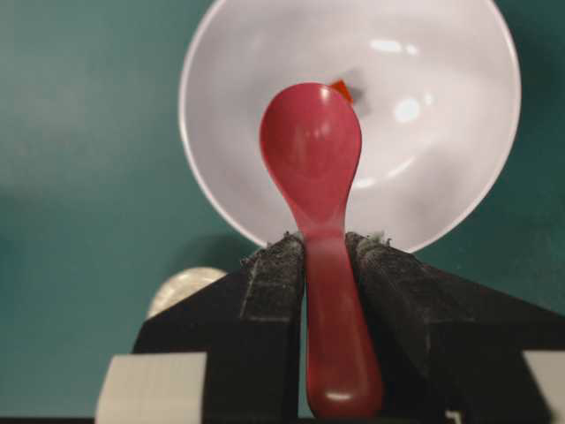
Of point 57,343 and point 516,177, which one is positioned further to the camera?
point 57,343

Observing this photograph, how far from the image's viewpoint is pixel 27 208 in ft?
1.166

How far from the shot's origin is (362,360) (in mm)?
113

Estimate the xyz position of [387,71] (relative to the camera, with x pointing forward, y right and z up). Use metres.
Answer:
(0.309, 0.058, 0.080)

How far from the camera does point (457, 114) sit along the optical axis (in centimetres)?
28.0

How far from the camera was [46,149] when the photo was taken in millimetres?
355

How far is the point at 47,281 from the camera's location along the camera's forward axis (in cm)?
35.1

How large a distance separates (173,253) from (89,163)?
77 mm

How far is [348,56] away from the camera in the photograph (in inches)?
12.38

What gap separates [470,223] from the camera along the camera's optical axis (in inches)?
12.16

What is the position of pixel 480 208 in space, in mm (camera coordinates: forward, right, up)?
(308, 108, 6)

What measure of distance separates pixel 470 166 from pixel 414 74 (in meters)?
0.069

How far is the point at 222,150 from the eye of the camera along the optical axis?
288 mm

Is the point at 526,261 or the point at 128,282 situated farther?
the point at 128,282

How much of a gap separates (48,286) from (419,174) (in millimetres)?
230

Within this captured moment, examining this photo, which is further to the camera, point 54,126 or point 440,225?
point 54,126

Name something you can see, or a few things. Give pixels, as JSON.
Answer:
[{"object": "spoon", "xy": [311, 147]}, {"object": "red block", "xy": [342, 89]}]

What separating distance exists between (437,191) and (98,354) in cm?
21.8
